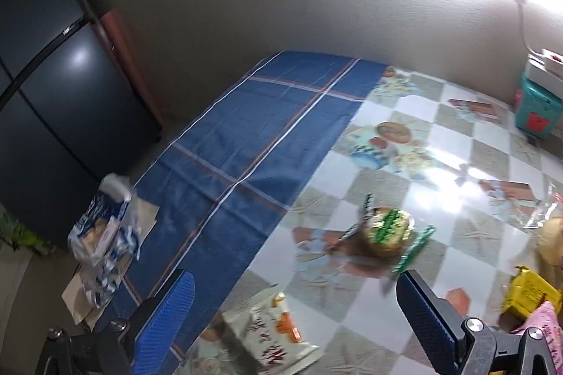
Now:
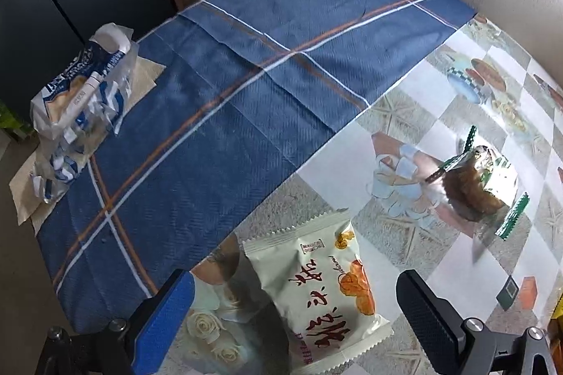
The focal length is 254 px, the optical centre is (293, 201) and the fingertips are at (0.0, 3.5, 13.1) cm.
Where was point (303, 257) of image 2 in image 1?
[254, 316]
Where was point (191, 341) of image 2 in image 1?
out of view
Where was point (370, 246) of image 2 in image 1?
[299, 302]
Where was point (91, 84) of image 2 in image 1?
[112, 226]
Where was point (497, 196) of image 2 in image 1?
[390, 243]
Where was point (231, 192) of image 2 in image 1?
[213, 288]
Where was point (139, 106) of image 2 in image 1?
[148, 239]
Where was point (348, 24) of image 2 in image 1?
[273, 141]
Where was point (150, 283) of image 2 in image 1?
[177, 348]
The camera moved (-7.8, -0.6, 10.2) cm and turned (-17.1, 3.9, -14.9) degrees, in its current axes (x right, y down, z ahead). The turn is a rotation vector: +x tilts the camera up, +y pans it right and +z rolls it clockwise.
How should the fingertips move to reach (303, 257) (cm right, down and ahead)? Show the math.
Match in image 1: (254, 316)
Lens distortion: too large to triangulate
Depth ~ 13.9 cm
Right of the camera = (x - centre x) * depth / focal length = (303 - 293) * 13.9 / 254 = 0.5 cm
Down from the camera = (y - centre y) * depth / focal length = (257 - 201) * 13.9 / 254 = 3.1 cm
Offset = (right, down, depth) - fingertips = (0.5, 3.1, 13.9) - (0.0, 3.5, 13.1) = (0.5, -0.4, 0.8) cm
Would closing now pinch that exact spot? maybe
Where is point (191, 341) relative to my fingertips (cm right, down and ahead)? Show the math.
Match in image 1: out of view, so can't triangulate
Depth ~ 13.9 cm
Right of the camera ~ -6.8 cm
Down from the camera ~ 9.2 cm
Offset = (right, down, depth) - fingertips = (-6.8, 9.2, 13.9) - (0.0, 3.5, 13.1) = (-6.8, 5.7, 0.8) cm
Would closing now pinch that exact spot? no
